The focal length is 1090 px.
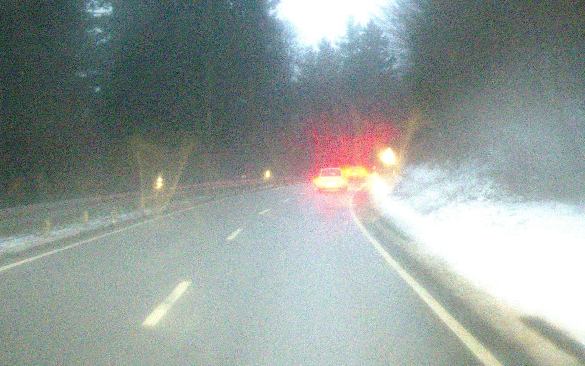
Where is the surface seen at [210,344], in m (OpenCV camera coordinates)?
(-0.71, 1.39, 9.40)

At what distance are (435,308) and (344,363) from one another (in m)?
3.55

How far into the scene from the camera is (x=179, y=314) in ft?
37.4

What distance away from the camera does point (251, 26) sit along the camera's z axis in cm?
6045

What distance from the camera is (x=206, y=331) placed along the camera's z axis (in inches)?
403

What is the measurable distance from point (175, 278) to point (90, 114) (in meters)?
29.2

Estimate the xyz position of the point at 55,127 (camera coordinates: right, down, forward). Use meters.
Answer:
(-8.55, -1.98, 39.12)

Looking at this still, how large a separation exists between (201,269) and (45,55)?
22927 millimetres

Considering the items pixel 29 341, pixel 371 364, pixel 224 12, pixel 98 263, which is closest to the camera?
pixel 371 364

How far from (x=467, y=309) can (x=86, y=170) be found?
32769mm

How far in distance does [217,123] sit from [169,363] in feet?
181

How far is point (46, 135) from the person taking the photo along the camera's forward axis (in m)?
39.2

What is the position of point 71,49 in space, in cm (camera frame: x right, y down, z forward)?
(-810, -486, 3980)

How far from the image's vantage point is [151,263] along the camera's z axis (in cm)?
1717

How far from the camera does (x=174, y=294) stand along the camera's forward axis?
42.4ft

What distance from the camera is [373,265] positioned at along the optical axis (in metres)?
16.9

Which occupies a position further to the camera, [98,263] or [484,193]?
[484,193]

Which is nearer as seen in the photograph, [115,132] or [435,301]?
[435,301]

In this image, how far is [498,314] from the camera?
36.4 ft

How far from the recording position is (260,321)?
1076cm

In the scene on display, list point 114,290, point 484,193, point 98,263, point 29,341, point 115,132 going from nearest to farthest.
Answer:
point 29,341 < point 114,290 < point 98,263 < point 484,193 < point 115,132

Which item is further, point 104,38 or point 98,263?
point 104,38

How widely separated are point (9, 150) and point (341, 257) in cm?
2753
